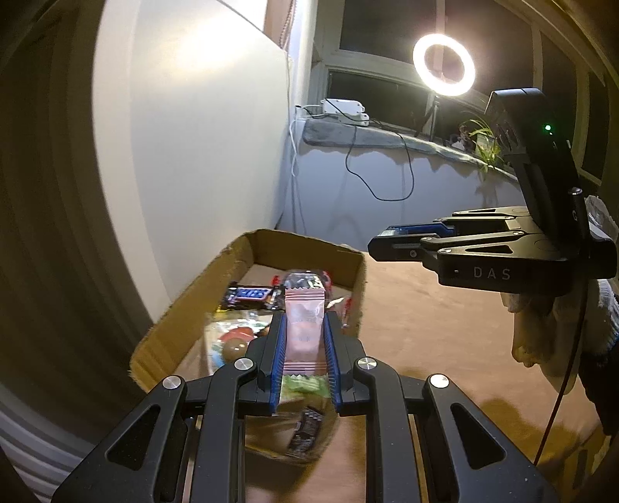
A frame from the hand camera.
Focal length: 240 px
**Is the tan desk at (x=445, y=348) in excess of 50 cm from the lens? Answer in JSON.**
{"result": false}

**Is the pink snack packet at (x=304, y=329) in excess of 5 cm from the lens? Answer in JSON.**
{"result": true}

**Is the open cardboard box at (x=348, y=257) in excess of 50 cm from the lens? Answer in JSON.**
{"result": false}

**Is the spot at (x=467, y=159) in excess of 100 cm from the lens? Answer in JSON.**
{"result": false}

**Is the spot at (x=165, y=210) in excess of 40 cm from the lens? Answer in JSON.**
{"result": false}

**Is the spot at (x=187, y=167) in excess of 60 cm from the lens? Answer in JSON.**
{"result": false}

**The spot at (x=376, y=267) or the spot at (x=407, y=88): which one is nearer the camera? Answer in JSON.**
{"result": "spot at (x=376, y=267)"}

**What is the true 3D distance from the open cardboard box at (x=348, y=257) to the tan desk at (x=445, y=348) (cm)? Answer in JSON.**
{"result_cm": 18.4}

